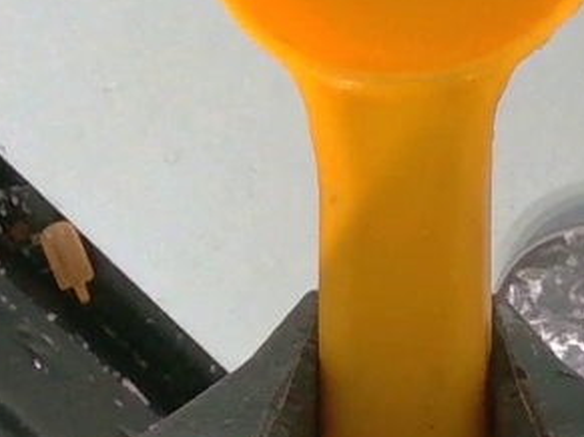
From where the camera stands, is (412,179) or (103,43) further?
(103,43)

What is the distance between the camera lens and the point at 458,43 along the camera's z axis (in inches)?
4.07

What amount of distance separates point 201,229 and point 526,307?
0.14 metres

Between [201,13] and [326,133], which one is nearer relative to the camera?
[326,133]

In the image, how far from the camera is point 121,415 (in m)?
0.38

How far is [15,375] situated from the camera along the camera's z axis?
1.240 ft

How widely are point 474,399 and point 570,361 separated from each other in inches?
10.40

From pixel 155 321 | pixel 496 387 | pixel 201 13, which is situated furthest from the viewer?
pixel 155 321

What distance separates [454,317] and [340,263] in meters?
0.02

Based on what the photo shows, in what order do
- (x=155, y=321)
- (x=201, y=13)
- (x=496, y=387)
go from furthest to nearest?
(x=155, y=321) → (x=201, y=13) → (x=496, y=387)

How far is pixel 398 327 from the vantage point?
0.11m

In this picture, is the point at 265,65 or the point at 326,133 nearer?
the point at 326,133

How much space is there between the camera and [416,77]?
0.341 feet

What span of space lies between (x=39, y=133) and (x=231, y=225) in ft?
0.28

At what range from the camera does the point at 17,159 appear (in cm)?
36.5

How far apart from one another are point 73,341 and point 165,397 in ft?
0.15

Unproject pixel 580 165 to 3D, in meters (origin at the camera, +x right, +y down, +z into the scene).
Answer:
(0.119, -0.022, 0.342)

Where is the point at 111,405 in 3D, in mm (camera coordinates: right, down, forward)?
(-74, 79, 376)

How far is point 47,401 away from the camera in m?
0.38

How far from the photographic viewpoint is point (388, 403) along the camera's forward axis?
10.7 cm

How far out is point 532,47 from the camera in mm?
104

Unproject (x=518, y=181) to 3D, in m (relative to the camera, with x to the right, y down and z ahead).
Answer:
(0.093, -0.015, 0.345)
